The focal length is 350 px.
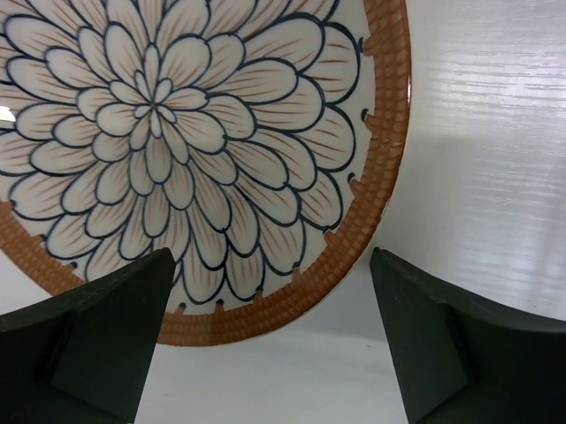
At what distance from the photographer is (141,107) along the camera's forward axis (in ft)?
0.495

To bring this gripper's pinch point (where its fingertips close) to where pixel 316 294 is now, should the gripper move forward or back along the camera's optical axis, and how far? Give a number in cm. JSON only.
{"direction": "back", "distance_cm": 2.5}

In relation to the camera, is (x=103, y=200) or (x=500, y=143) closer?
(x=500, y=143)

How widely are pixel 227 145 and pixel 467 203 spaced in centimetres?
9.7

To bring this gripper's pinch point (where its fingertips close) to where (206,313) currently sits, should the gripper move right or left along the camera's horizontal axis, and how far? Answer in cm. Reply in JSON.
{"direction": "left", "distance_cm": 2.9}

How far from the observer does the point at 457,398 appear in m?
0.076

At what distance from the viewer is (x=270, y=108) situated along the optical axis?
5.21 inches

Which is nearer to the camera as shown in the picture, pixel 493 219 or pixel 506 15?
pixel 506 15

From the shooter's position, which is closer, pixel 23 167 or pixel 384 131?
pixel 384 131

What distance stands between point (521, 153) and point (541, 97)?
0.019 m

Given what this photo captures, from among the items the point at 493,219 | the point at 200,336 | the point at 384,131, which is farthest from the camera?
the point at 200,336

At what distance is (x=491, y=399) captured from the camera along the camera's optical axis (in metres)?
0.066

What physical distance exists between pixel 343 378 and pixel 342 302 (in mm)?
46

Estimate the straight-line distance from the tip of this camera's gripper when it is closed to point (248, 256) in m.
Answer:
0.011

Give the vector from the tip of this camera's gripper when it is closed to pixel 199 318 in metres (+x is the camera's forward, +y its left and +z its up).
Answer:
(0.006, 0.032, -0.029)

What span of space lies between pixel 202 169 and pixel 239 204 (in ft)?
0.074

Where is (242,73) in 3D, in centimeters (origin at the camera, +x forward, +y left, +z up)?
(13.2, 1.7, 5.3)

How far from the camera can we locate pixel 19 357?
2.47 inches

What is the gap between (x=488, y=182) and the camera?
0.126 metres

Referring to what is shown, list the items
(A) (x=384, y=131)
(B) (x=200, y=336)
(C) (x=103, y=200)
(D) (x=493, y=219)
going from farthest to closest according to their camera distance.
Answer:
(C) (x=103, y=200), (B) (x=200, y=336), (D) (x=493, y=219), (A) (x=384, y=131)

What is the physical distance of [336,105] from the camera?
4.61 inches

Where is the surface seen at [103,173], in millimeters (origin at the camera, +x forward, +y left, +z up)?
(168, 90, 19)

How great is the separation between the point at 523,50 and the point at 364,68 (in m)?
0.054

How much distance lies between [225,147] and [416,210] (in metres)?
0.082

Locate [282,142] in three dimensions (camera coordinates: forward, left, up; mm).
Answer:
(135, 1, 27)

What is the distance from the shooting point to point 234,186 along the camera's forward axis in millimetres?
150

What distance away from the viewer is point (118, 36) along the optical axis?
0.142m
